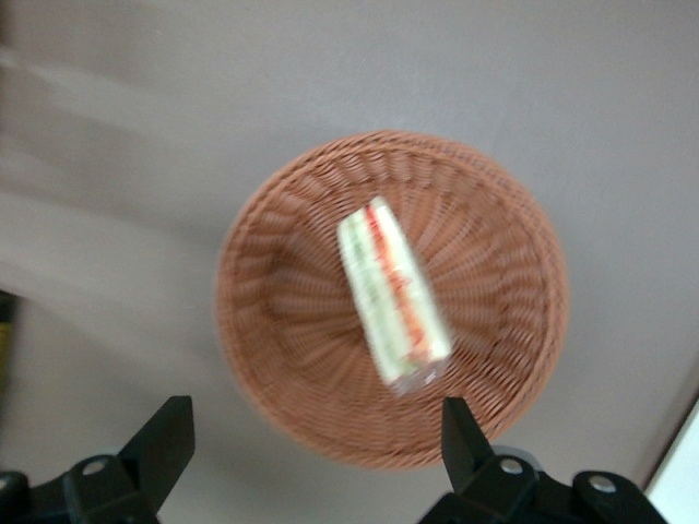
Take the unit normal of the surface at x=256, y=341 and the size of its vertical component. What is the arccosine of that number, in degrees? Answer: 54
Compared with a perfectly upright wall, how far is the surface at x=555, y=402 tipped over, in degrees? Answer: 90
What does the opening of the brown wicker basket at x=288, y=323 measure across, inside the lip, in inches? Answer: 10.7
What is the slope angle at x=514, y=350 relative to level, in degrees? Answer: 60
